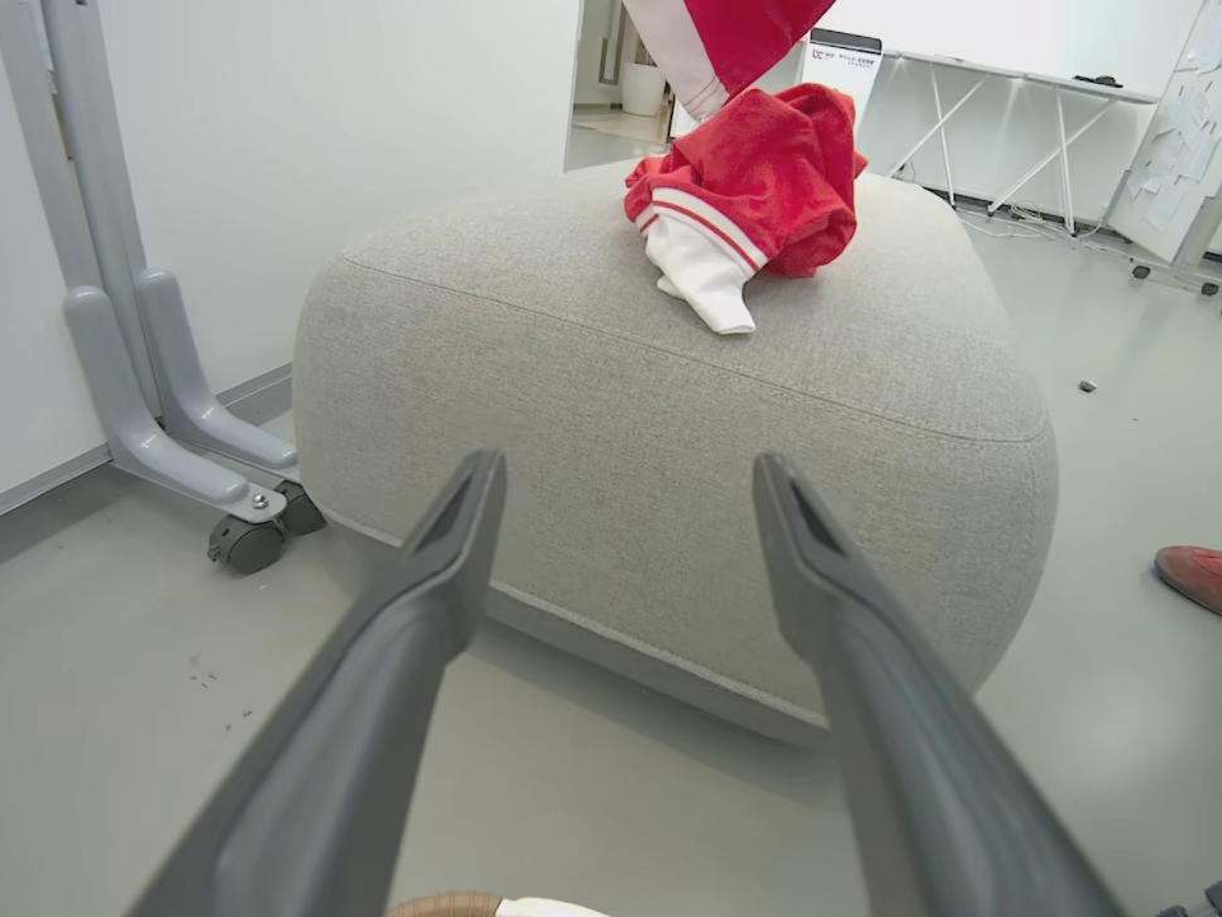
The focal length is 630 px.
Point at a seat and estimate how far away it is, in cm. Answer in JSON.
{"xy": [686, 419], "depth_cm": 36.8}
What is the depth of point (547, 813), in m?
0.449
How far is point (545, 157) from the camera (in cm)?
127.7
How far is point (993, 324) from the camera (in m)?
0.427
